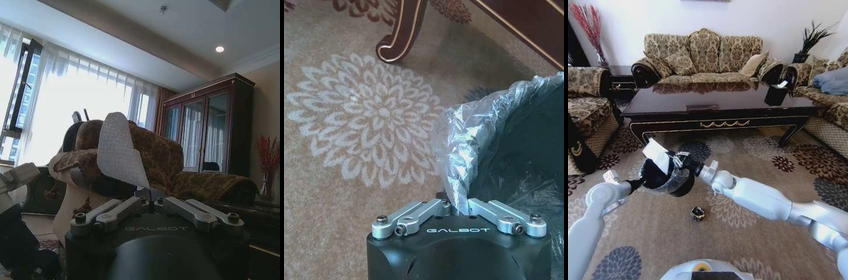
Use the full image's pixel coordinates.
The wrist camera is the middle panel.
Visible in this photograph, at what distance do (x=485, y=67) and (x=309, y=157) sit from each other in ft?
2.761

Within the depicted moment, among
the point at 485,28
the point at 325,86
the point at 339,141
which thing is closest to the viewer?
the point at 339,141

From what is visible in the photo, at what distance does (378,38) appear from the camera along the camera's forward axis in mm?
805

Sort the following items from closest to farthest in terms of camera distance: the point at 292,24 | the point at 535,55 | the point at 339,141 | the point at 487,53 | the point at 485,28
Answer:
the point at 339,141, the point at 292,24, the point at 487,53, the point at 485,28, the point at 535,55

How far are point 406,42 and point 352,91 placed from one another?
8.49 inches

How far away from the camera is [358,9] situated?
83.4 cm

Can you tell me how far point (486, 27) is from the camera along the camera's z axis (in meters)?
1.270

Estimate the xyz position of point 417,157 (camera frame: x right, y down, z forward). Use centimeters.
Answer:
(-1.6, 4.9, 63.3)

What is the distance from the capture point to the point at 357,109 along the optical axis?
0.623m

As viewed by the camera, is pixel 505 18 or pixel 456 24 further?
pixel 456 24

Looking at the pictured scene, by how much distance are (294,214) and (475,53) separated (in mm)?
958

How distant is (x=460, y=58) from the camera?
3.225 feet

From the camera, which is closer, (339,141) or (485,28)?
(339,141)

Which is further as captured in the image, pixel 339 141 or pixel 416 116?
pixel 416 116

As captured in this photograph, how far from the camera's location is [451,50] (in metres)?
0.982

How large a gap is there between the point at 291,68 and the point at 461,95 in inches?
21.19

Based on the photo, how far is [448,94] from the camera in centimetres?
82.7

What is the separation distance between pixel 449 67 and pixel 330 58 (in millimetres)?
444

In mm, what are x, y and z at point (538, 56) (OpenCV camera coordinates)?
(738, -540, 1434)

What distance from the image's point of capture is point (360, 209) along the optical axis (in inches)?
19.72

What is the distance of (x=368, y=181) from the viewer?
540 mm

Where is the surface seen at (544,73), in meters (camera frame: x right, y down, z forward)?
(0.725, -0.402, 1.337)

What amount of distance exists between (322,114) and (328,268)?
337mm
